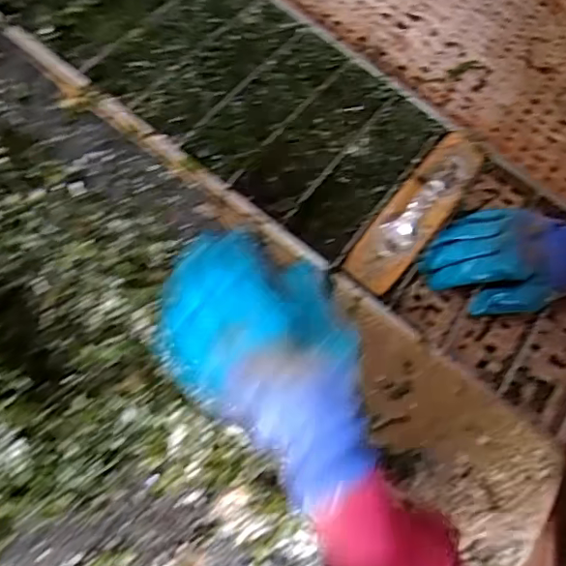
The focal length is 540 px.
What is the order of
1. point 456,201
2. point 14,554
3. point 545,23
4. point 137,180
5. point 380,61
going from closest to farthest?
point 14,554 < point 137,180 < point 456,201 < point 380,61 < point 545,23

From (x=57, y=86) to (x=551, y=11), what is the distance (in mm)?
626

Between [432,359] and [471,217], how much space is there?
6.36 inches

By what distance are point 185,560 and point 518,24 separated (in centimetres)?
70.8

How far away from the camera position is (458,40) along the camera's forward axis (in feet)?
2.131

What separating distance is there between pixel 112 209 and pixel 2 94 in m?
0.160

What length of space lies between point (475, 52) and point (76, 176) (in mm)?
488

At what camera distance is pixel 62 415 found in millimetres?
392

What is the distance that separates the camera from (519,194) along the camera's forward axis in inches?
23.09

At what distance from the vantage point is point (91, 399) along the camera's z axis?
1.315 ft

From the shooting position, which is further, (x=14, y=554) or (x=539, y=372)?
(x=539, y=372)

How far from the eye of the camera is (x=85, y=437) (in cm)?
39.4

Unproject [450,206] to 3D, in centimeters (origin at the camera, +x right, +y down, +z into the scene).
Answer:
(17.1, -7.8, 54.6)

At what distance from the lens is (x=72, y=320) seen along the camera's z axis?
0.433 meters

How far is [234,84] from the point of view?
56.5cm

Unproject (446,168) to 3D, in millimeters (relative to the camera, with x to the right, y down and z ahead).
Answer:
(170, -119, 556)

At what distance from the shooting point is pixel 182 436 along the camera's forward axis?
1.332 ft

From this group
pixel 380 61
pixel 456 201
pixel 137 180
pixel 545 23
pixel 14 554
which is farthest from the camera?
pixel 545 23

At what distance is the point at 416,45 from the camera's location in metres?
0.635

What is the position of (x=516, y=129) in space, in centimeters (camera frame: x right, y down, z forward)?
(26.9, -17.8, 61.6)

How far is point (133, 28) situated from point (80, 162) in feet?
0.569
